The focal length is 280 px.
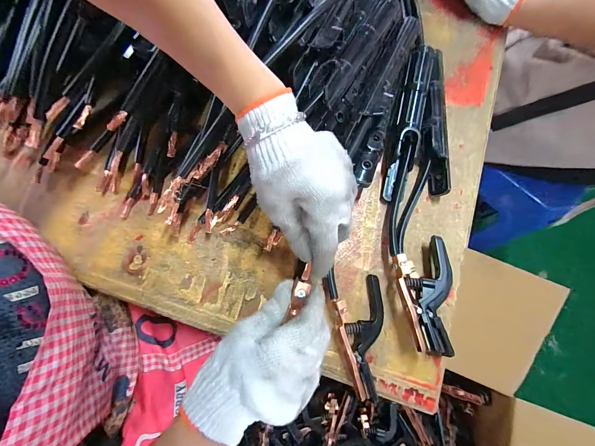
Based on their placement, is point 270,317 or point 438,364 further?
point 438,364

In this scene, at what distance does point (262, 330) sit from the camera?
0.244 m

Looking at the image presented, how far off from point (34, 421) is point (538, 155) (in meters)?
0.691

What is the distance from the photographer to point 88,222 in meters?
0.325

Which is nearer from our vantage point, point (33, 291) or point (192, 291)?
point (33, 291)

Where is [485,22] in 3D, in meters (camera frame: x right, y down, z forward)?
(0.272, -0.289, 0.404)

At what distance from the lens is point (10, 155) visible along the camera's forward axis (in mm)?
342

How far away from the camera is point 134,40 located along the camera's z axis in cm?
27.2

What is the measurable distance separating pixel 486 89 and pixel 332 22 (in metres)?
0.235

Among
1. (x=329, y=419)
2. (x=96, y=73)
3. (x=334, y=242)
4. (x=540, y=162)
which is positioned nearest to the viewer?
(x=334, y=242)

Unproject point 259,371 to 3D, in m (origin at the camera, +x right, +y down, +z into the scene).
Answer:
(-0.029, 0.112, 0.211)

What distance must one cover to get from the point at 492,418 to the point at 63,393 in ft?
1.735

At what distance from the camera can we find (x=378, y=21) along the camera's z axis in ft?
0.988

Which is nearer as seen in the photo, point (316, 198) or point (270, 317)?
point (316, 198)

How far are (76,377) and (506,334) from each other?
49.2 centimetres

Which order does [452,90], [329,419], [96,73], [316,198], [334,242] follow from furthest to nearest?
[329,419], [452,90], [96,73], [334,242], [316,198]

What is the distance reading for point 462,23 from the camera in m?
0.405

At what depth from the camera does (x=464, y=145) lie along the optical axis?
362mm

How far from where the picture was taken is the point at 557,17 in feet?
1.157

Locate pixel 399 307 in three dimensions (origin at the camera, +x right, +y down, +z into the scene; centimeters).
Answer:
(11.2, 9.2, 30.6)

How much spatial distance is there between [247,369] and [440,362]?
0.683 ft

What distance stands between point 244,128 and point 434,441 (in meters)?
0.509

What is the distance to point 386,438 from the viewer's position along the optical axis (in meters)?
0.413
